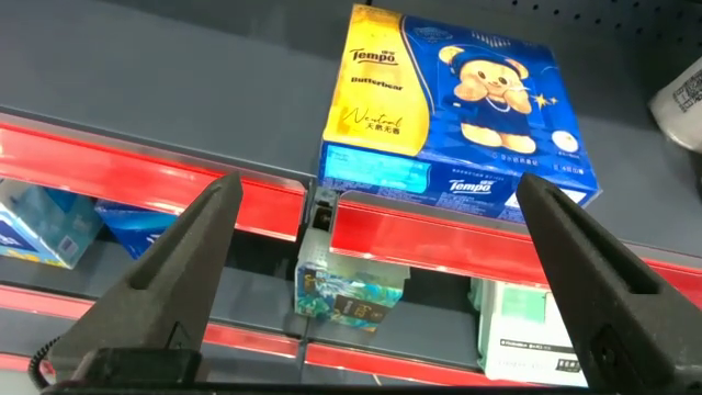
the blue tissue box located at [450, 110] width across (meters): 0.155
